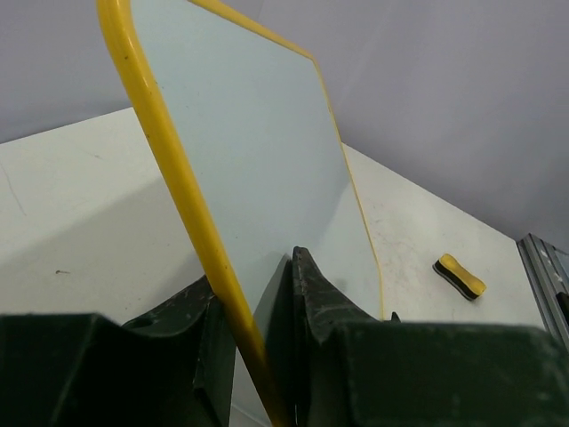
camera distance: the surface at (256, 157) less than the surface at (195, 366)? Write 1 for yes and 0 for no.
0
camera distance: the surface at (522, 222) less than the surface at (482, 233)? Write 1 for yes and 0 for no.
0
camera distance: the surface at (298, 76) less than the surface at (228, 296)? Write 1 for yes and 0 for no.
0
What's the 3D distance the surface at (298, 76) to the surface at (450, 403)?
24.0 cm
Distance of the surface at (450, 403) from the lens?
2.9 cm
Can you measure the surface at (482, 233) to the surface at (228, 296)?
67.2 cm
